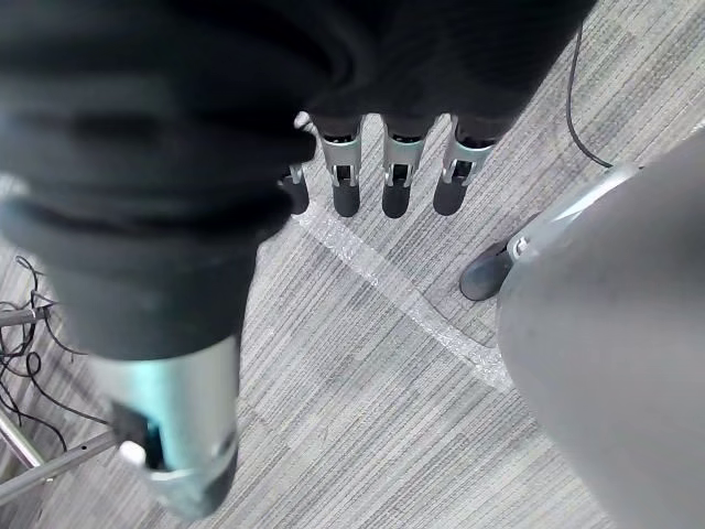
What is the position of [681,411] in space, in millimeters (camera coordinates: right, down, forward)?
(118, 47, 114)

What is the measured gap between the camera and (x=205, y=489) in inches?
3.14

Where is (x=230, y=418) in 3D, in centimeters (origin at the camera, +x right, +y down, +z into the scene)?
(-2.7, 3.4, 8.1)

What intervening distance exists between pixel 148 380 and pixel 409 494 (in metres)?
0.691

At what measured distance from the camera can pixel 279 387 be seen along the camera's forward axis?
2.242 ft

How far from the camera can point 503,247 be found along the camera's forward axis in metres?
0.542

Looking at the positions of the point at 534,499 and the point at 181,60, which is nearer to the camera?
the point at 181,60

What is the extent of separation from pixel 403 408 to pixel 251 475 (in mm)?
369

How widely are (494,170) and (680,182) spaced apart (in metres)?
0.436

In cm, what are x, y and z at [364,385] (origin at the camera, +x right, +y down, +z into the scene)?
(3.9, 20.5, 63.4)

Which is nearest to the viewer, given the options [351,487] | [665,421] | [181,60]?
[181,60]

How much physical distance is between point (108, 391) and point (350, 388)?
610 millimetres

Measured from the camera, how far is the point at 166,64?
0.134 feet

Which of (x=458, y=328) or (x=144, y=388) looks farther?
(x=458, y=328)

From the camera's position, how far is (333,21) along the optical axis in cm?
5.0

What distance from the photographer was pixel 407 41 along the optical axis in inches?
2.45

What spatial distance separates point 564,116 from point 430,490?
67.4cm

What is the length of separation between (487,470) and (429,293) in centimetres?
32.2

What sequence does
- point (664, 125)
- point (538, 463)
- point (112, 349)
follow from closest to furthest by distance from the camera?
point (112, 349), point (664, 125), point (538, 463)

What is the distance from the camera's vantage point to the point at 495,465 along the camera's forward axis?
0.575 meters

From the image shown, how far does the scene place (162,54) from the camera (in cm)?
4.0

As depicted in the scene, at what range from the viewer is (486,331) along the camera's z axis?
1.877 feet
